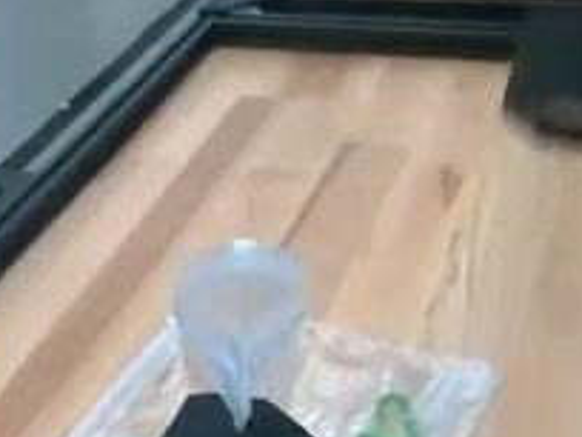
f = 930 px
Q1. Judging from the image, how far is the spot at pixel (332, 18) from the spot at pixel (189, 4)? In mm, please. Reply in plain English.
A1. The segment joining the spot at pixel (332, 18) and the spot at pixel (189, 4) has a length of 2289mm.

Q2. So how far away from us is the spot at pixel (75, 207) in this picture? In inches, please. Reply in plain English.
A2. The spot at pixel (75, 207) sits 21.9in from the camera.

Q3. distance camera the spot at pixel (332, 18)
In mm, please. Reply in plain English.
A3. The distance between the lens and the spot at pixel (332, 18) is 724mm.

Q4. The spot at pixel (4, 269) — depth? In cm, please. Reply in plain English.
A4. The distance from the camera to the spot at pixel (4, 269) is 50.5cm.

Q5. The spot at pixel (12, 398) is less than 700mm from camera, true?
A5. Yes

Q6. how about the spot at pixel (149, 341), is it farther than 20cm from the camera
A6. Yes

